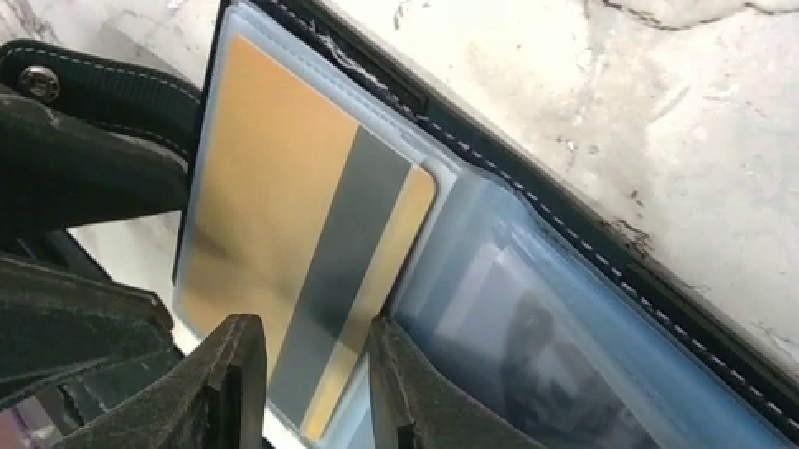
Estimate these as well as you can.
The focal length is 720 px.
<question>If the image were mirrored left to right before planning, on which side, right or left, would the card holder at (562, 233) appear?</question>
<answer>Left</answer>
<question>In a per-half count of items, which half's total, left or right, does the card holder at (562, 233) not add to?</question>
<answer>Left</answer>
